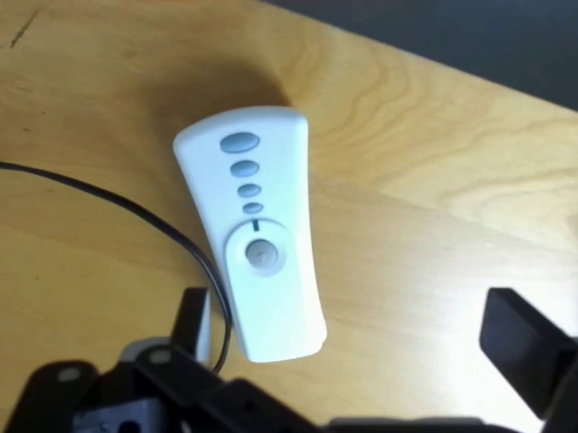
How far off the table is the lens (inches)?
10.0 inches
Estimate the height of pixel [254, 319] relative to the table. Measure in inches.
1.4 inches
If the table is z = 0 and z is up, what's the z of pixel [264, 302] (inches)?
1.4 inches
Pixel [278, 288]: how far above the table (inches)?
1.4 inches
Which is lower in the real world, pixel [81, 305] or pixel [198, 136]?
Pixel [81, 305]
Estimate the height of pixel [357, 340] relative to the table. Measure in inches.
0.0 inches
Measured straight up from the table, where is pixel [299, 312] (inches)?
1.3 inches
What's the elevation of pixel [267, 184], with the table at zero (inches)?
1.3 inches
